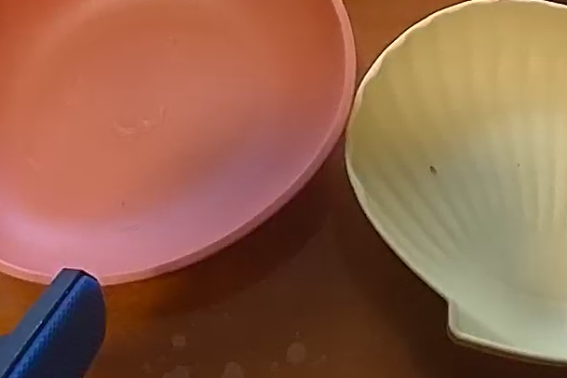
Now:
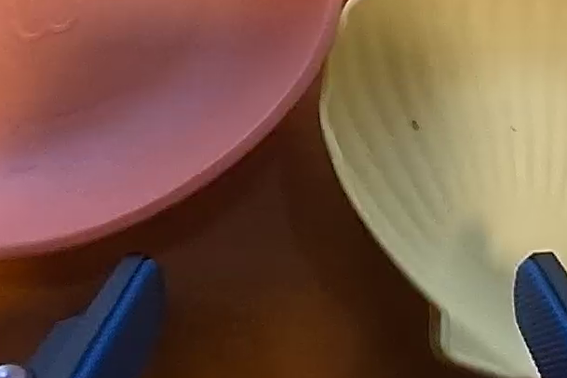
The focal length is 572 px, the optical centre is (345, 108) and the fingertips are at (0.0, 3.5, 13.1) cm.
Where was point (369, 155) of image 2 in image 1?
[394, 198]
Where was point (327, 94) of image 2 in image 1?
[351, 152]
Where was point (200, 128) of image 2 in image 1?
[256, 186]
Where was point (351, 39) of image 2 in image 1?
[368, 109]
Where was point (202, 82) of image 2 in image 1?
[256, 153]
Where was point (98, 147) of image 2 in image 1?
[183, 207]
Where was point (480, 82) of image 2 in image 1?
[485, 131]
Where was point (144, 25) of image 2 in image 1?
[212, 116]
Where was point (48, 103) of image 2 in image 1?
[146, 179]
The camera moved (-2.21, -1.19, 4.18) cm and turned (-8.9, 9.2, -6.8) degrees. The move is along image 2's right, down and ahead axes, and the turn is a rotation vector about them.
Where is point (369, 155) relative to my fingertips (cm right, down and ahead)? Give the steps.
Same point in image 1: (394, 198)
Lens distortion: small
Without the rotation = (394, 198) rotated by (8.9, -9.2, 6.8) degrees = (296, 108)
Parallax in x = 296 − 369 = -73 px
Pixels from centre = 296 − 345 = -49 px
Depth = (focal length × move right − pixels from centre × move ahead) / parallax = (572 × (-2.21) − (-49) × 4.18) / (-73) = (-1264.12 − (-204.82)) / (-73) = -1059.3 / (-73) = 14.5 cm
Right of the camera = (x − centre x) × depth / focal length = (369 − 345) × 14.5 / 572 = 0.6 cm
Down from the camera = (y − centre y) × depth / focal length = (155 − 108) × 14.5 / 572 = 1.2 cm
From the fingertips = (right, down, depth) − fingertips = (0.6, 1.2, 14.5) − (0.0, 3.5, 13.1) = (0.6, -2.3, 1.4) cm
Between the fingers? no
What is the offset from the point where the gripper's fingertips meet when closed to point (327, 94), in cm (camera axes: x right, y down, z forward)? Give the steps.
Same point in image 1: (351, 152)
Lens distortion: small
Without the rotation = (351, 152) rotated by (8.9, -9.2, 6.8) degrees = (259, 58)
Parallax in x = 259 − 327 = -68 px
Pixels from centre = 259 − 345 = -86 px
Depth = (focal length × move right − pixels from centre × move ahead) / parallax = (572 × (-2.21) − (-86) × 4.18) / (-68) = (-1264.12 − (-359.48)) / (-68) = -904.64 / (-68) = 13.3 cm
Right of the camera = (x − centre x) × depth / focal length = (327 − 345) × 13.3 / 572 = -0.4 cm
Down from the camera = (y − centre y) × depth / focal length = (94 − 108) × 13.3 / 572 = -0.3 cm
From the fingertips = (right, down, depth) − fingertips = (-0.4, -0.3, 13.3) − (0.0, 3.5, 13.1) = (-0.4, -3.8, 0.2) cm
Between the fingers? no
